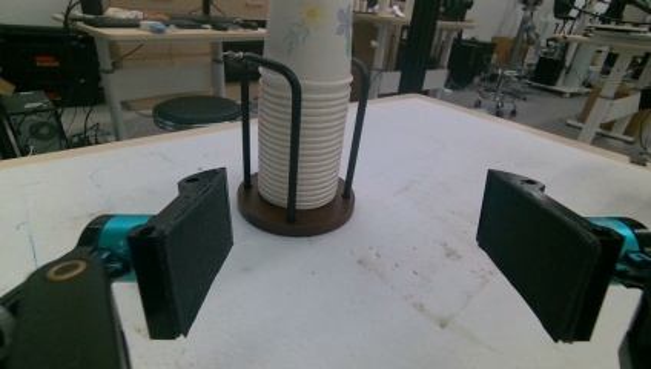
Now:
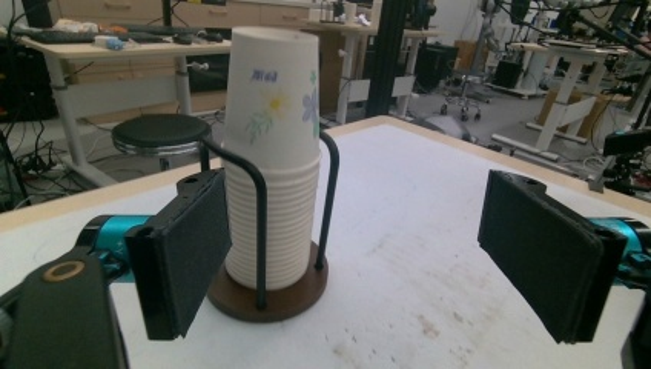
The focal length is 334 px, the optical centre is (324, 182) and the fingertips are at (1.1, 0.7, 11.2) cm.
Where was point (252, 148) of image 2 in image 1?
[290, 58]
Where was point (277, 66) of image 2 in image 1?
out of view
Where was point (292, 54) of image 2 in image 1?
out of view
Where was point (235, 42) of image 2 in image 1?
out of view
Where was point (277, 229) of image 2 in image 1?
[309, 145]
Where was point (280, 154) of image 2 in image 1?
[315, 65]
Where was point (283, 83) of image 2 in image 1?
out of view
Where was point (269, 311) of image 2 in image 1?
[298, 224]
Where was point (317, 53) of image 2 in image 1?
out of view
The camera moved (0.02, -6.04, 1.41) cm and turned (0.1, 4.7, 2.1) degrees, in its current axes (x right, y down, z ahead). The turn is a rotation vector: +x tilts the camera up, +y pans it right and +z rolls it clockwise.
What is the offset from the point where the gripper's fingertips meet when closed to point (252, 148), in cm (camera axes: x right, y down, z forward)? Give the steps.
Match in image 1: (290, 58)
Lens distortion: small
Corrected for the turn = (290, 58) rotated by (-0.1, -4.7, -2.1) degrees = (257, 59)
Disparity in y = 59 − 148 = -89 px
Pixels from centre = 59 − 182 = -123 px
Depth = (focal length × move down − pixels from centre × move ahead) ÷ disparity = (334 × (-6.04) − (-123) × 1.41) ÷ (-89) = (-2017.36 − (-173.43)) ÷ (-89) = -1843.93 ÷ (-89) = 20.7 cm
Right of the camera = (x − centre x) × depth ÷ focal length = (252 − 324) × 20.7 ÷ 334 = -4.5 cm
Down from the camera = (y − centre y) × depth ÷ focal length = (148 − 182) × 20.7 ÷ 334 = -2.1 cm
From the fingertips = (right, down, depth) − fingertips = (-4.5, -2.1, 20.7) − (1.1, 0.7, 11.2) = (-5.6, -2.8, 9.5) cm
Between the fingers? no
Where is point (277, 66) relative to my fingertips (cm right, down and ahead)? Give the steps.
Match in image 1: out of view, so can't triangulate
Depth by eye ≈ 18.9 cm
Right of the camera = (x − centre x) × depth ÷ focal length = (277 − 324) × 18.9 ÷ 334 = -2.7 cm
Down from the camera = (y − centre y) × depth ÷ focal length = (66 − 182) × 18.9 ÷ 334 = -6.6 cm
From the fingertips = (right, down, depth) − fingertips = (-2.7, -6.6, 18.9) − (1.1, 0.7, 11.2) = (-3.8, -7.3, 7.7) cm
Between the fingers? no
